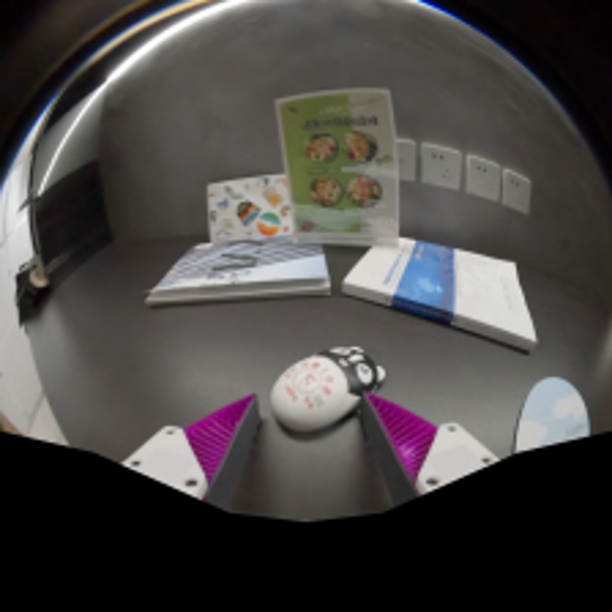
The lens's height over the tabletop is 188 mm.
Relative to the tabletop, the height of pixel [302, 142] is 222 mm.
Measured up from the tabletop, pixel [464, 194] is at 143 mm.
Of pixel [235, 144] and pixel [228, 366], pixel [235, 144] is higher.
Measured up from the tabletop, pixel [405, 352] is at 0 mm.
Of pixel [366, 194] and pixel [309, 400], pixel [309, 400] is lower.
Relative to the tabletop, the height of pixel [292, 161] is 183 mm.
